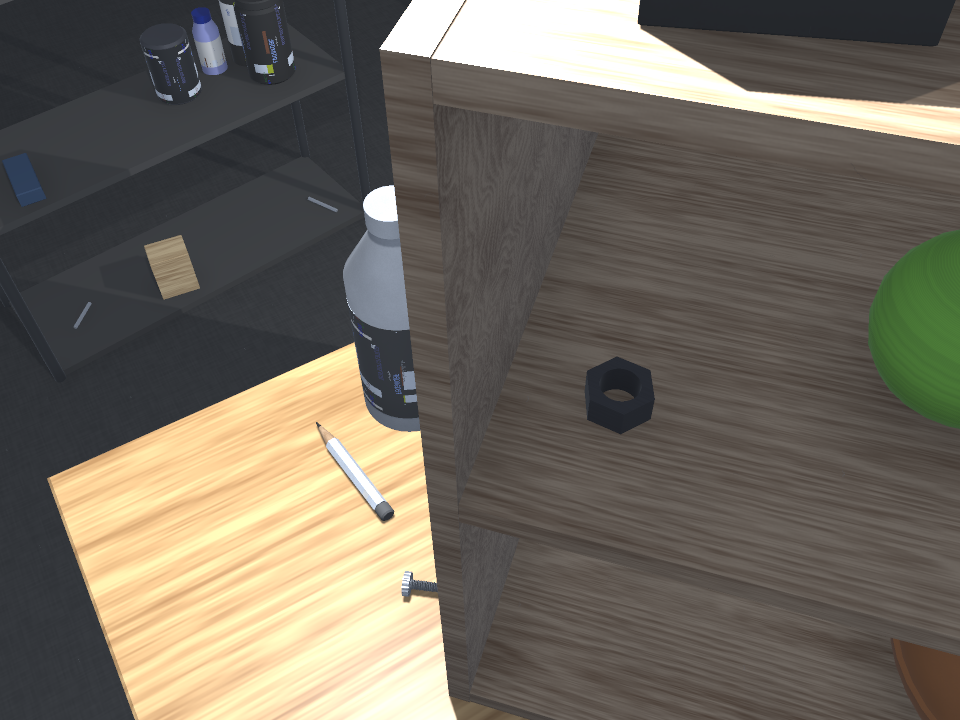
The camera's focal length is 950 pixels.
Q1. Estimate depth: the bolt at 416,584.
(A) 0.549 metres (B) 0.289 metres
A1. A

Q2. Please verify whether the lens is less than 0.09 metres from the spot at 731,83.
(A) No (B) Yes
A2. A

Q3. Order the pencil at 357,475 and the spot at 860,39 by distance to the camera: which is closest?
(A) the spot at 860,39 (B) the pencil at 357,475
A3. A

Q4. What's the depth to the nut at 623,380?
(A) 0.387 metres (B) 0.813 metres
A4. A

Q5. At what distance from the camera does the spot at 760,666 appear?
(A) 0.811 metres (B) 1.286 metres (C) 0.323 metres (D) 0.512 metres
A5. D

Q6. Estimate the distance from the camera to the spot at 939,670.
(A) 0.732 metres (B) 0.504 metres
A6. B

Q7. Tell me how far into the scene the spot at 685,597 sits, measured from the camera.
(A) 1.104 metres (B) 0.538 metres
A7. B

